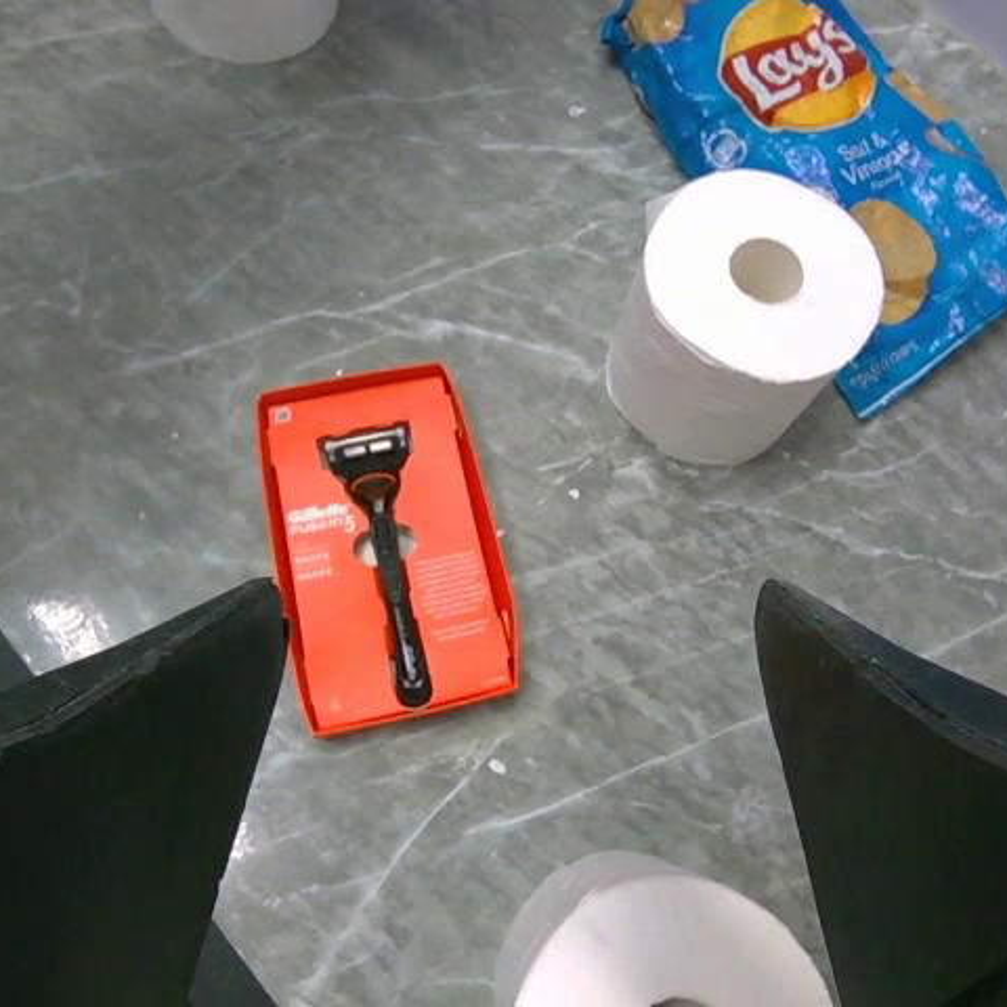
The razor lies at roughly 41.2 cm from the camera.
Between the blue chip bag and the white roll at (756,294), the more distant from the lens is the blue chip bag.
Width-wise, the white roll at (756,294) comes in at 10.5 cm.
